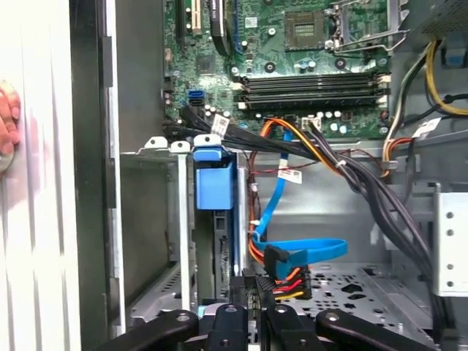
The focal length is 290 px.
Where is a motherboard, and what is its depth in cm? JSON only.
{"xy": [249, 61], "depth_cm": 32.1}
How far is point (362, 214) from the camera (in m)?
0.328
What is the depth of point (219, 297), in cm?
19.2
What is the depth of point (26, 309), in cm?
38.1
